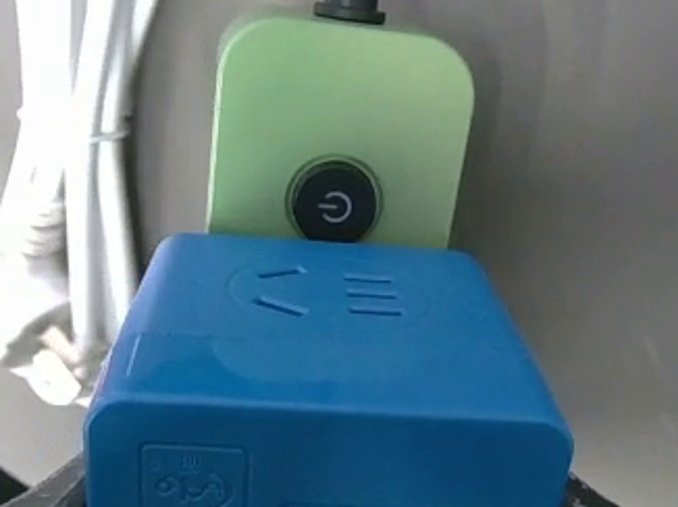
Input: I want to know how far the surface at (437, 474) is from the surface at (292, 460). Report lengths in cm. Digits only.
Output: 1.7
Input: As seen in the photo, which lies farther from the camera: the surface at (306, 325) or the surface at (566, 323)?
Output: surface at (566, 323)
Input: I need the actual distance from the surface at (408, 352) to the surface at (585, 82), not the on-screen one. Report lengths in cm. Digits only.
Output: 8.0
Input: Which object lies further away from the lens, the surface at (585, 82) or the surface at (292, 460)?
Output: surface at (585, 82)
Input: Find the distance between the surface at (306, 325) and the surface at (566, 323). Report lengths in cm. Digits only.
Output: 7.7
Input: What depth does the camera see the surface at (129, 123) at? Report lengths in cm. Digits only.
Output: 24.3
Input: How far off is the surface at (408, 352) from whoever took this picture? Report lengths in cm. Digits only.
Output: 10.5
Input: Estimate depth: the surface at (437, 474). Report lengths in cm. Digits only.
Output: 9.4
